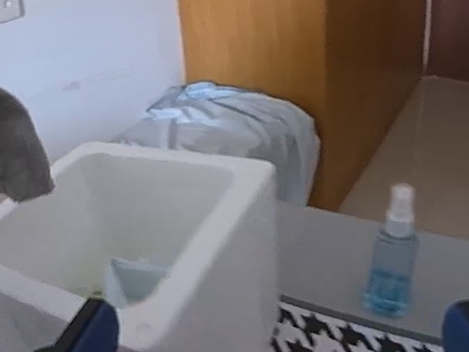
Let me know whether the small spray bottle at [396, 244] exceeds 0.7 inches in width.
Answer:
Yes
